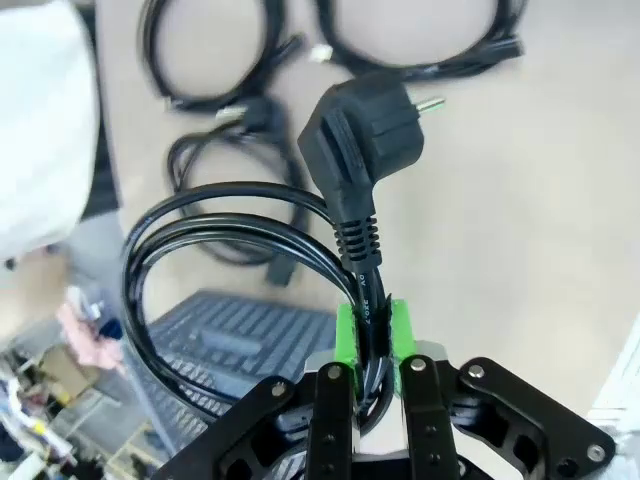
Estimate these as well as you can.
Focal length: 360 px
> please estimate depth for the spot at x=395, y=195
~30.1 centimeters
> So is the spot at x=215, y=457 further from the camera than 16 centimeters, would you say? Reply YES or NO.
NO
> camera to the spot at x=181, y=430 distance pls
~42.6 centimeters
